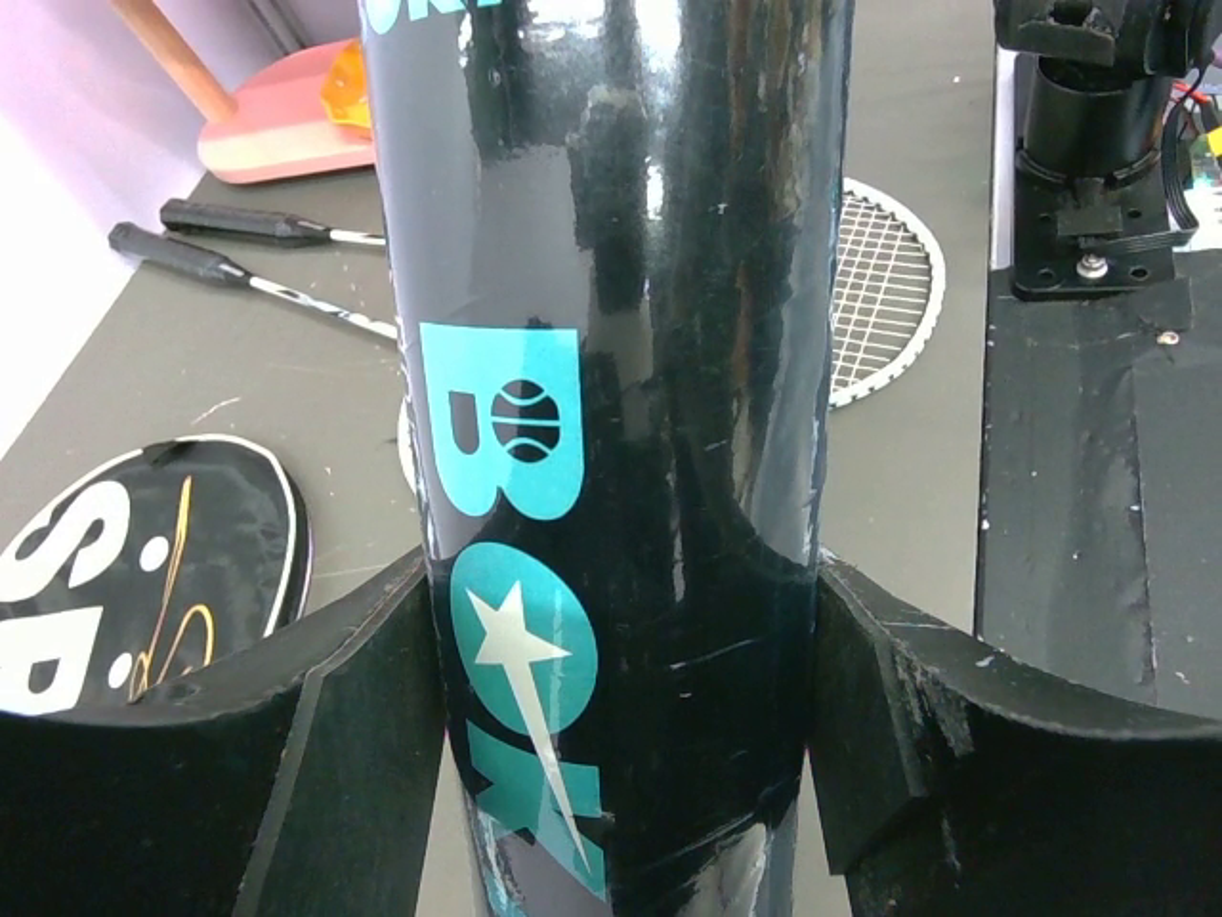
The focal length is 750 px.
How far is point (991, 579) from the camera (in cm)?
31.8
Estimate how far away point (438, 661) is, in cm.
12.2
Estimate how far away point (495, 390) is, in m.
0.086
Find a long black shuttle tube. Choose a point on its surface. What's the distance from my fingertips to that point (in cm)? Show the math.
Where the fingertips would meet: at (625, 556), depth ≈ 14.9 cm
Long black shuttle tube: at (608, 172), depth ≈ 7.6 cm
Ahead = object depth - fingertip depth = 7.6 - 14.9 = -7.3 cm
Right of the fingertips ≈ -0.2 cm
Down from the fingertips ≈ -4.8 cm
Distance = √(ahead² + right² + down²) = √((-7.3)² + (-0.2)² + (-4.8)²) = 8.7 cm
